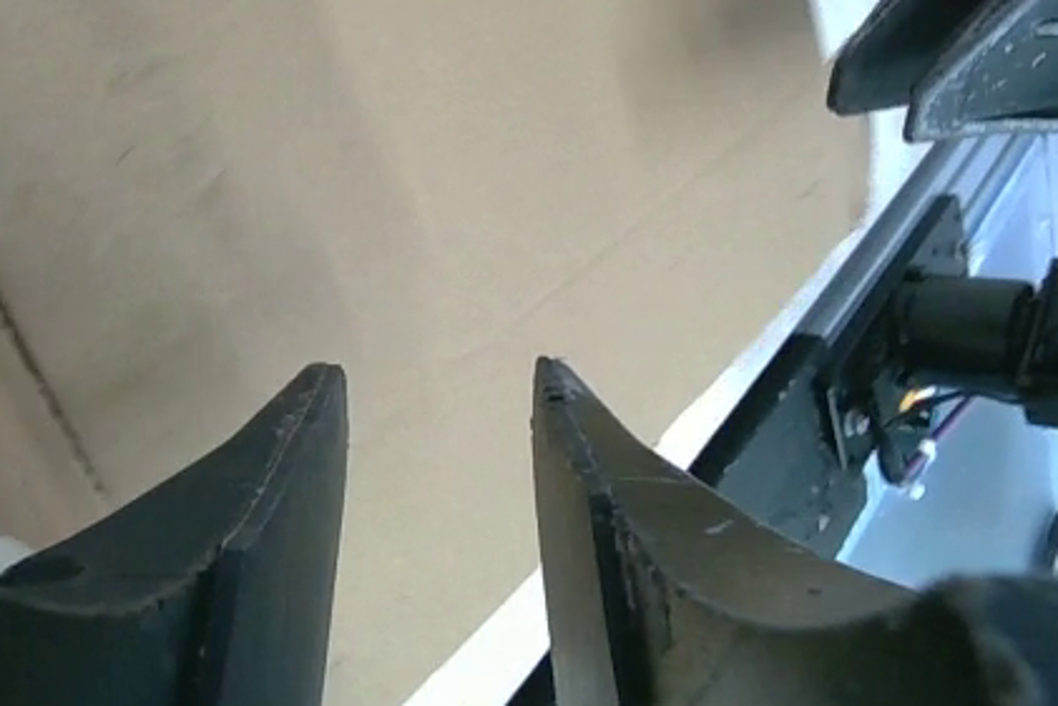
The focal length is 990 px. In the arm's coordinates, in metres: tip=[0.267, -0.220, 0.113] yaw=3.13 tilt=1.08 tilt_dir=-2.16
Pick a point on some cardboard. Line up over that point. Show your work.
Cardboard: at (312, 6)
Spot straight below the gripper: (286, 361)
Error right in the image: about 0.004 m
Error up in the image: about 0.063 m
Image right, in the arm's axes = (cos(yaw), sin(yaw)) = (cos(3.13), sin(3.13)) = (-1.000, 0.012)
Image up, in the arm's axes = (-sin(yaw), cos(yaw)) = (-0.012, -1.000)
Move = error right * image right + error up * image up = 0.004 * (-1.000, 0.012) + 0.063 * (-0.012, -1.000) = (-0.005, -0.063) m
Goal = tip + move = (0.267, -0.220) + (-0.005, -0.063) = (0.262, -0.283) m
Distance to move = sqrt((-0.005)^2 + (-0.063)^2) = 0.063 m
Lined up before the move (within 0.02 m)? 0.063 >= 0.02, so no
